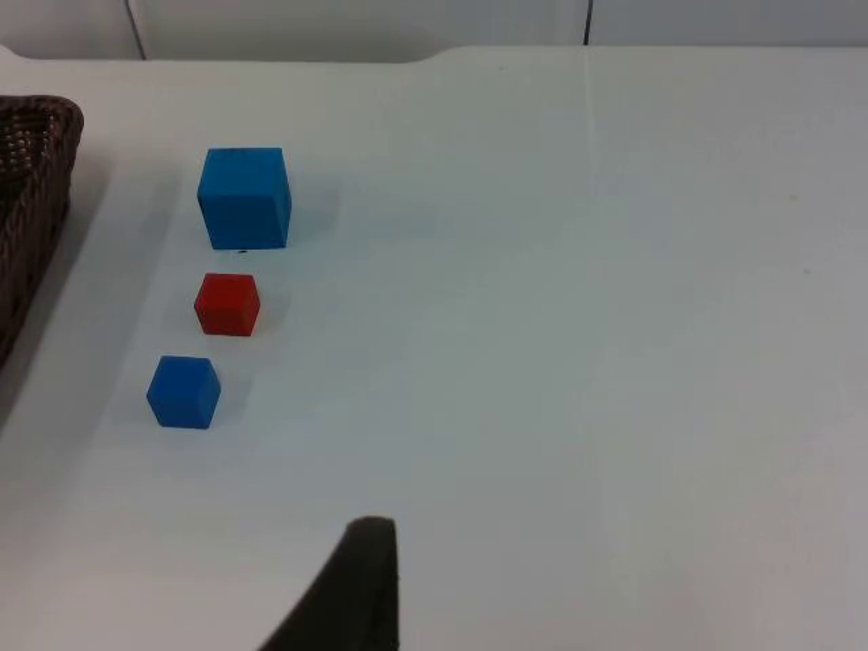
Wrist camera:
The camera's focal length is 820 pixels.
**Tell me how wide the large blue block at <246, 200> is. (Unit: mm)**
63 mm

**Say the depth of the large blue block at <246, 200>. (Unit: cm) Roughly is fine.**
53 cm

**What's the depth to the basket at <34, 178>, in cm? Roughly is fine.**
51 cm

